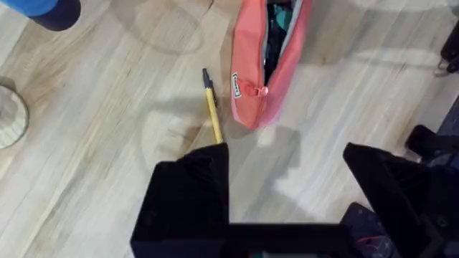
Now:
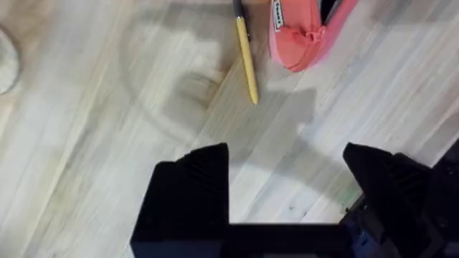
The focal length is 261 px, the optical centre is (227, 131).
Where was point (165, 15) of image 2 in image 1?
[150, 86]
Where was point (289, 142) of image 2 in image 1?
[254, 192]
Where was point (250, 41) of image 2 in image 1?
[217, 107]
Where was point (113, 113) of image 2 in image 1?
[100, 164]
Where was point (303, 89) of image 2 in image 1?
[263, 144]
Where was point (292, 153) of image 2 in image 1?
[258, 202]
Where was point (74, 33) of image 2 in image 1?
[76, 99]
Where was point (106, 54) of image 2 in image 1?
[100, 115]
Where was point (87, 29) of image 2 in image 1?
[87, 96]
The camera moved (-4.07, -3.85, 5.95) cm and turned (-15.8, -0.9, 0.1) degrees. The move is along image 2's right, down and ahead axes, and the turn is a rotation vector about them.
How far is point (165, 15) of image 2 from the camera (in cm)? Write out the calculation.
Same point in image 1: (150, 86)
Lens distortion: small
Without the rotation = (150, 86) rotated by (15.8, 0.9, -0.1) degrees = (147, 7)
Shift in x = 147 - 165 = -18 px
Pixels from centre = 147 - 227 = -80 px
Depth = (focal length × move right - pixels from centre × move ahead) / shift = (261 × (-4.07) - (-80) × 5.95) / (-18) = (-1062.27 - (-476)) / (-18) = -586.27 / (-18) = 32.6 cm
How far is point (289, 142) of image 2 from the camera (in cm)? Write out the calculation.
Same point in image 1: (254, 192)
Lens distortion: small
Without the rotation = (254, 192) rotated by (15.8, 0.9, -0.1) degrees = (257, 119)
Shift in x = 257 - 289 = -32 px
Pixels from centre = 257 - 227 = 30 px
Depth = (focal length × move right - pixels from centre × move ahead) / shift = (261 × (-4.07) - 30 × 5.95) / (-32) = (-1062.27 - 178.5) / (-32) = -1240.77 / (-32) = 38.8 cm
